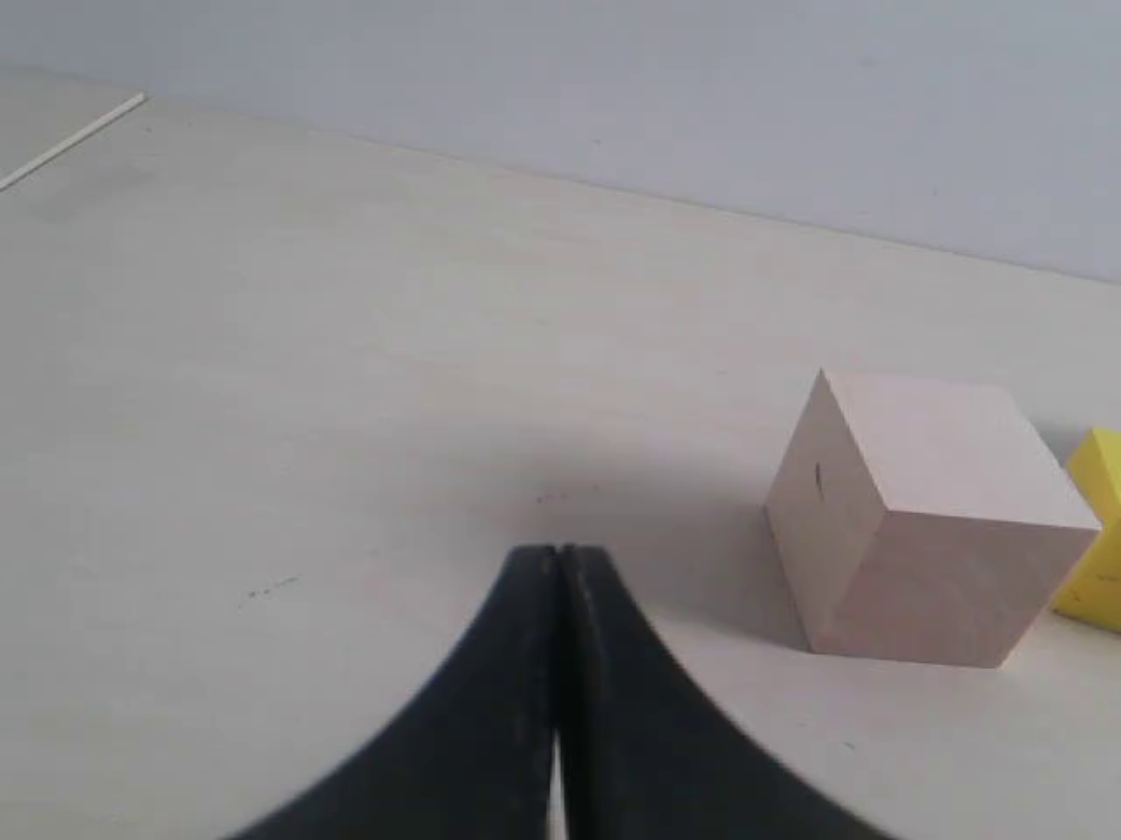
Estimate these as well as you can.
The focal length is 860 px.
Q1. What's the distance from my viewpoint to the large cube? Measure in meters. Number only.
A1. 0.290

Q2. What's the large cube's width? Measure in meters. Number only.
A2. 0.124

